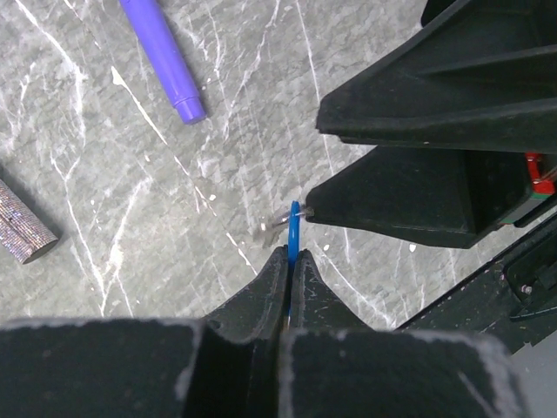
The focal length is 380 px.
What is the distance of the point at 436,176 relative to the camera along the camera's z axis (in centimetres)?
17.2

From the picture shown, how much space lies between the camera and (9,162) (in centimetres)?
42.0

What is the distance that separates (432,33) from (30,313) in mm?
475

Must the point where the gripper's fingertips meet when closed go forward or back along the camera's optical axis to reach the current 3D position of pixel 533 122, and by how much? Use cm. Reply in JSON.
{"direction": "back", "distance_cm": 5.1}

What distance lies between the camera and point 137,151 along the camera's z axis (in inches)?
16.79

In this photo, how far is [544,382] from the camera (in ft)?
1.509

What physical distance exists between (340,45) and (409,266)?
0.904 ft

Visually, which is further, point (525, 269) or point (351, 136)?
point (525, 269)

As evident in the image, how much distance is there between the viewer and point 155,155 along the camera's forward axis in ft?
1.402

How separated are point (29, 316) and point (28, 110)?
0.222 m

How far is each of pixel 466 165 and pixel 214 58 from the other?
0.333 m

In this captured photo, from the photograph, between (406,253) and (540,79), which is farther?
(406,253)

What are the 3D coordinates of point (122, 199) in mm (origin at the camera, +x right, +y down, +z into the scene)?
(-170, -10, 428)

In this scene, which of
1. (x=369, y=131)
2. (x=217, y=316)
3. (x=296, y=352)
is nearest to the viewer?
(x=296, y=352)

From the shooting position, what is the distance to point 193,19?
42.3cm

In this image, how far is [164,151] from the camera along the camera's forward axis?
1.403 ft

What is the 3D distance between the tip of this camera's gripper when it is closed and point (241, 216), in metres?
0.290

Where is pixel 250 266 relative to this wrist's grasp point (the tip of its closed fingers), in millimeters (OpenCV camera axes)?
(-39, 48, 289)

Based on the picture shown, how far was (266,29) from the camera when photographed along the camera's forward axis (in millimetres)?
427

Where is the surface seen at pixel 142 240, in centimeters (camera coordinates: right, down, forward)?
(-15.0, 3.5, 43.1)

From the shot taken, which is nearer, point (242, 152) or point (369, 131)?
point (369, 131)

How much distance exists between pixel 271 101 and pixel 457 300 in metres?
0.332

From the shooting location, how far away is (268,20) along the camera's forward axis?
42.7cm

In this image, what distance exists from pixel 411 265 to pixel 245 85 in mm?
288

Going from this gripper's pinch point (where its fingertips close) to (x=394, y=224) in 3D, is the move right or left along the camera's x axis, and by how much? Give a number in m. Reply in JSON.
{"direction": "right", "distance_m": 0.044}

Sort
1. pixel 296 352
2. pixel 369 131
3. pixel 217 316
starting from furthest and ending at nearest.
1. pixel 369 131
2. pixel 217 316
3. pixel 296 352

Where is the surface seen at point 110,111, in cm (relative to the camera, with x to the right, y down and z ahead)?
(-18.1, -10.5, 42.3)
